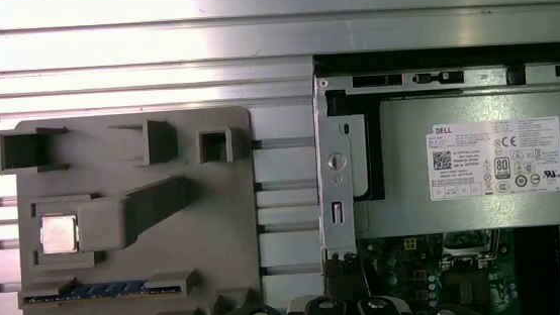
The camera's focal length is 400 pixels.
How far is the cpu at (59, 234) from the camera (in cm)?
35.7
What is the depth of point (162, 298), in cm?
36.5
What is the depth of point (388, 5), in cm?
38.8
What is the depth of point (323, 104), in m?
0.212
